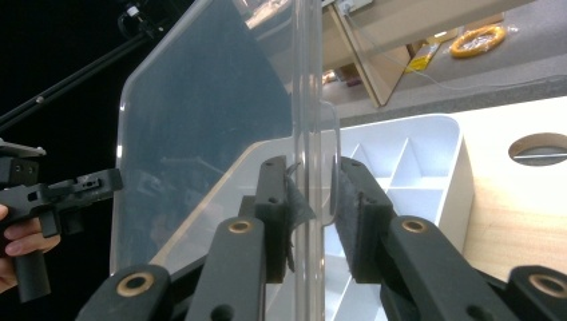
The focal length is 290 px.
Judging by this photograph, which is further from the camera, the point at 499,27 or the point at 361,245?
the point at 499,27

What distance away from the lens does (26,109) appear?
1.039m

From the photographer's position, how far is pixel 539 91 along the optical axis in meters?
1.159

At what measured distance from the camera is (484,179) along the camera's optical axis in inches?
11.52

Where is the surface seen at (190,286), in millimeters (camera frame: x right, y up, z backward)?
(-21, -28, -65)

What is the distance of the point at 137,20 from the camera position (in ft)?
3.976

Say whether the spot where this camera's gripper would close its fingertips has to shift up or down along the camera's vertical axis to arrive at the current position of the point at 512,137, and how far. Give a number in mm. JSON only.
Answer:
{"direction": "up", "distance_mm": 32}

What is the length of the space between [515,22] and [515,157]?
1855mm

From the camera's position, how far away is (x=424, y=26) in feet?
4.358

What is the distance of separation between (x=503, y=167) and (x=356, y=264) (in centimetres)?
29.5

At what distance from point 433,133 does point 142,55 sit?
4.299 ft

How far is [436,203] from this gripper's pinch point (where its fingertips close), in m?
0.193

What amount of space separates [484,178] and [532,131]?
7.6 cm

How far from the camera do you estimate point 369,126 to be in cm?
32.9

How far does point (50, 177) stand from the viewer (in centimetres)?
110.2

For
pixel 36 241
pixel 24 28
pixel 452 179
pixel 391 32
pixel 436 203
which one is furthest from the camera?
pixel 391 32

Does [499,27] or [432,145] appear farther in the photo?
[499,27]

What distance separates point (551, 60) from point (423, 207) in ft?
4.917

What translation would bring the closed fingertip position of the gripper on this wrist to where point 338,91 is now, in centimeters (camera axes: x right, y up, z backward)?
(40.2, 51.0, -202.1)

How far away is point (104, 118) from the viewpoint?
1.203 meters

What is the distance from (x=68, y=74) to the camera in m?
1.110

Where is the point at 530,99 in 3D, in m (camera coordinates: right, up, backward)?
(0.991, 0.243, -1.156)

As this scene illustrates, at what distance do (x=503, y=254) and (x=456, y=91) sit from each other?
4.749 ft

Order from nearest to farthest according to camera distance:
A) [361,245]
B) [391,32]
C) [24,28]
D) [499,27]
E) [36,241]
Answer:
[361,245]
[36,241]
[24,28]
[391,32]
[499,27]

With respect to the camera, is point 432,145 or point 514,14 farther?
point 514,14

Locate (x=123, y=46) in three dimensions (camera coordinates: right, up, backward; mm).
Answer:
(-665, 477, -1206)

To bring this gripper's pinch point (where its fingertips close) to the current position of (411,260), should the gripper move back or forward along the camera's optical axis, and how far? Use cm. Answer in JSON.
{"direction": "back", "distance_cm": 5.5}
